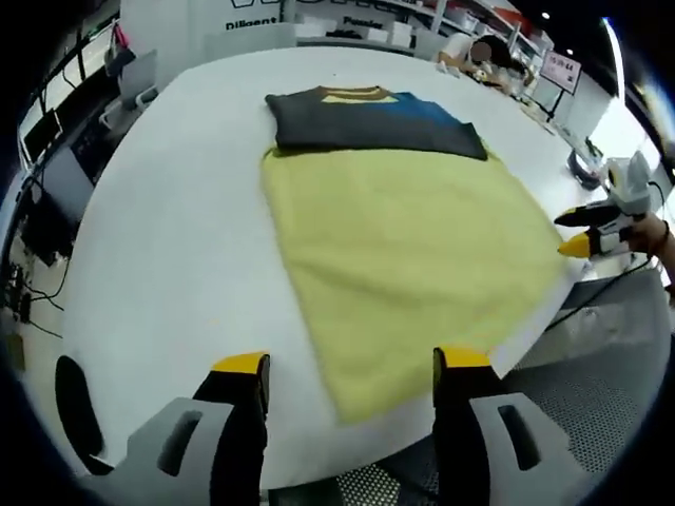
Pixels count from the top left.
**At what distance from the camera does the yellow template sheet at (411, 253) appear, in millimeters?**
167 mm.

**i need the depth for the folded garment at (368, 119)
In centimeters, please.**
26.2 cm.

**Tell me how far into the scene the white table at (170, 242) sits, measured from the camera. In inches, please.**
5.8 in.

